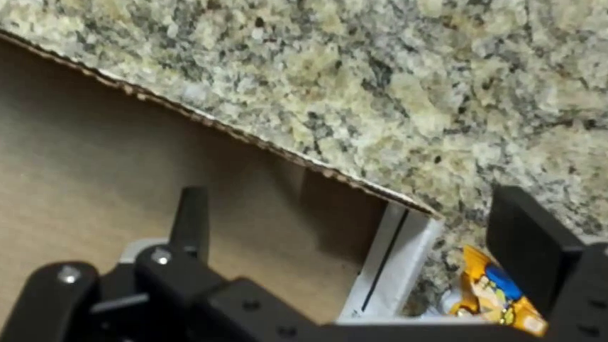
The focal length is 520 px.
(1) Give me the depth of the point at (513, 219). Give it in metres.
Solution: 0.153
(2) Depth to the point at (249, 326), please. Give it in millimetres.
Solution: 86
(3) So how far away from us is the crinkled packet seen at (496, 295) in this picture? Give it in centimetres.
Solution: 21.7
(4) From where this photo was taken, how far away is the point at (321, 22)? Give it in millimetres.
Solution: 212
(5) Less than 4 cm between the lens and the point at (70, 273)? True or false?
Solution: false
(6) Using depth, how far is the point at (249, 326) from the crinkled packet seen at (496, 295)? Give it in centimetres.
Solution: 15.8
